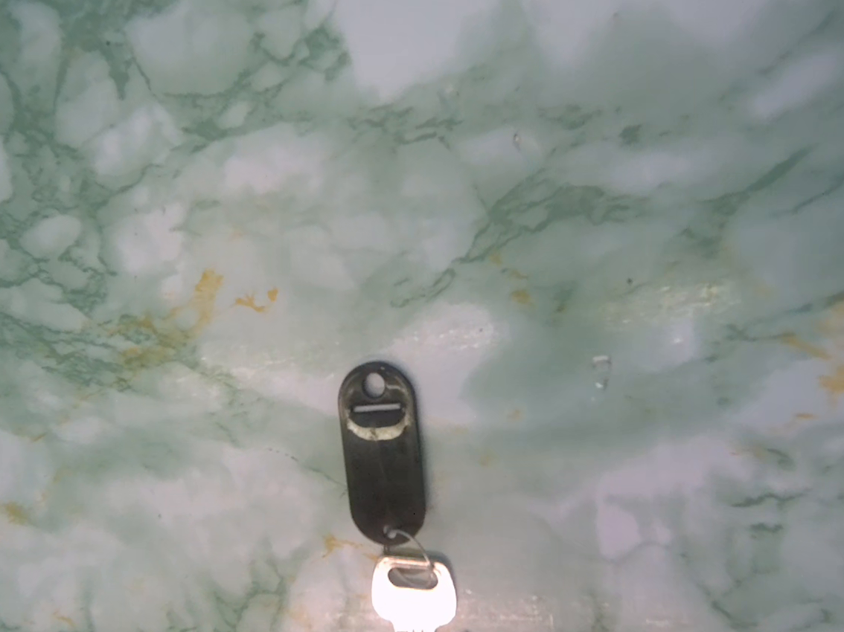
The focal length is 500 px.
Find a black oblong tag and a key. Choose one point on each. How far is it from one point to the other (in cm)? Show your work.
Black oblong tag: pixel (377, 394), depth ≈ 13.5 cm
Key: pixel (417, 607), depth ≈ 14.5 cm
Gap across the image ≈ 5.9 cm
Depth gap = 14.5 − 13.5 = 1.0 cm
Distance = √(gap across the image² + depth gap²) = √(5.9² + 1.0²) = 6.0 cm
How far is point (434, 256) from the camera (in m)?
0.127
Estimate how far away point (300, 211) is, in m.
0.133
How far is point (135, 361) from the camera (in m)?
0.156
